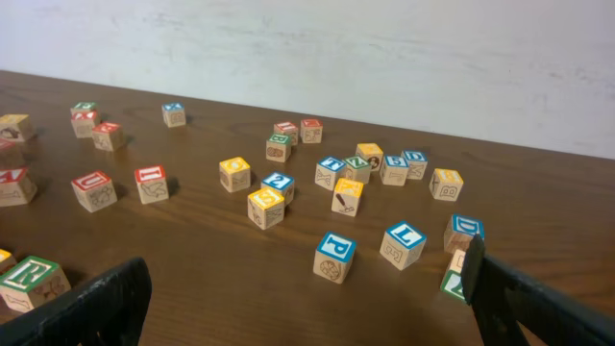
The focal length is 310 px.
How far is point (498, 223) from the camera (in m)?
0.387
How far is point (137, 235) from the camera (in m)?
0.320
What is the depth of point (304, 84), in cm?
59.7
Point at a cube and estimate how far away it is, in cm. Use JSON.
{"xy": [333, 256], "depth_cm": 28.0}
